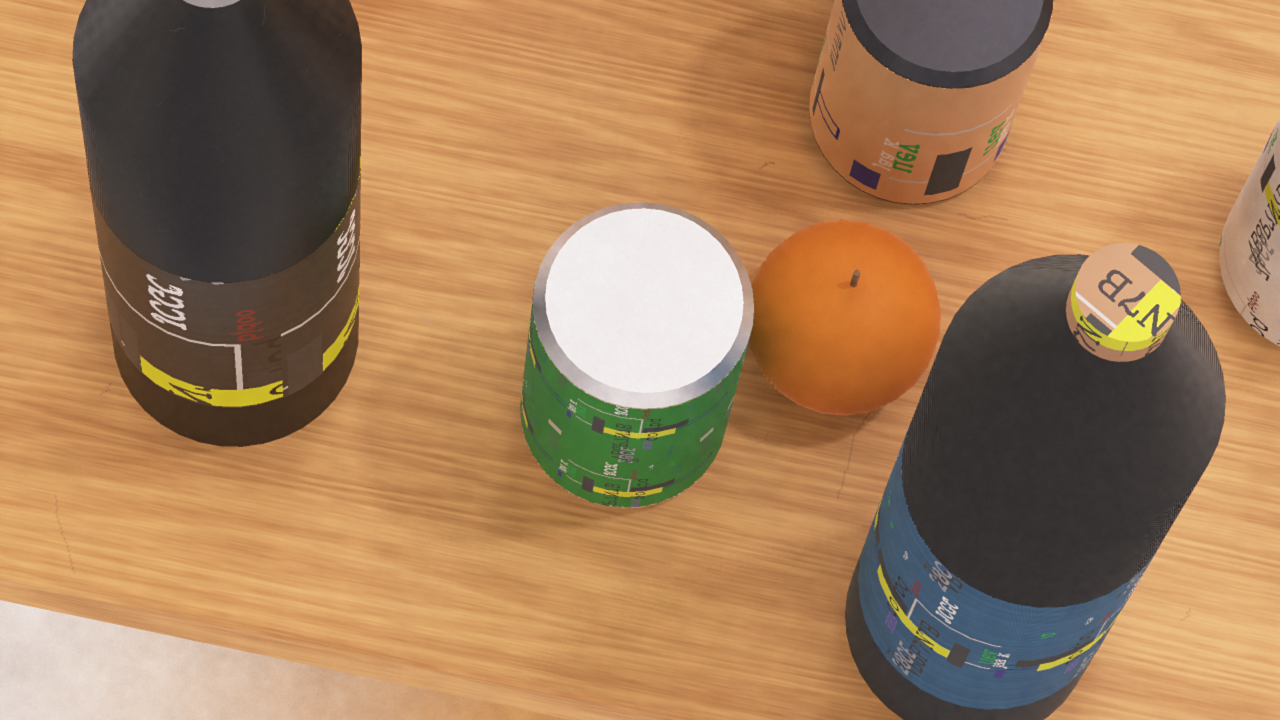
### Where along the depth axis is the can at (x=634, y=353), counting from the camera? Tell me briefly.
1.3 metres from the camera.

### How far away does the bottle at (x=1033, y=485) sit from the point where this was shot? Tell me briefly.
About 1.2 metres.

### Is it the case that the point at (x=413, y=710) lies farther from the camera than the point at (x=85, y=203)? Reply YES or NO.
YES

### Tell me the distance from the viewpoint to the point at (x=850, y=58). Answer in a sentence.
It's about 1.4 metres away.

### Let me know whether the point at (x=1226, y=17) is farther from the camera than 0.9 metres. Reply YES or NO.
YES

